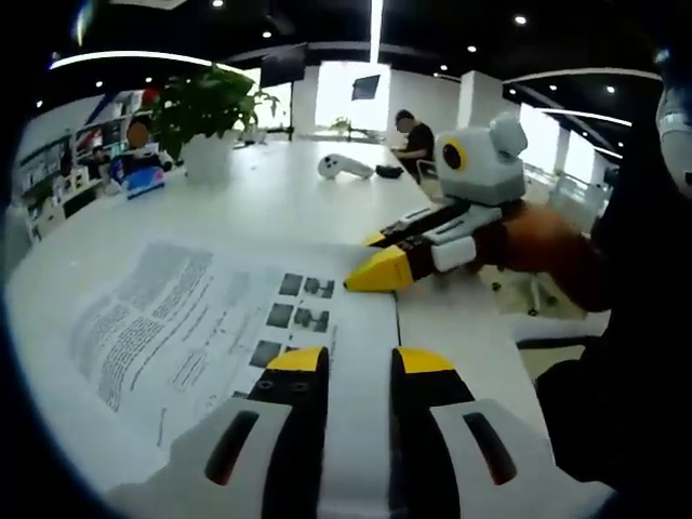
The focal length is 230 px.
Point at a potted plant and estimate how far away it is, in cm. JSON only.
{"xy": [200, 112], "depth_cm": 35.6}
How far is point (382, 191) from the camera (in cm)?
45.2
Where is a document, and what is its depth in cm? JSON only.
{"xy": [181, 340], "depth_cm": 10.6}
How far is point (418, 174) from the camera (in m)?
2.701
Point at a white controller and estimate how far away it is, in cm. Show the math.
Location: (335, 162)
Opposite edges: (318, 165), (367, 165)
Size in pixels = 367 - 318 = 49 px
Real size ≈ 11.7 cm
Distance = focal length · real size / size in pixels = 230 · 11.7 / 49 = 54.9 cm
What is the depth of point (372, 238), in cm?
20.6
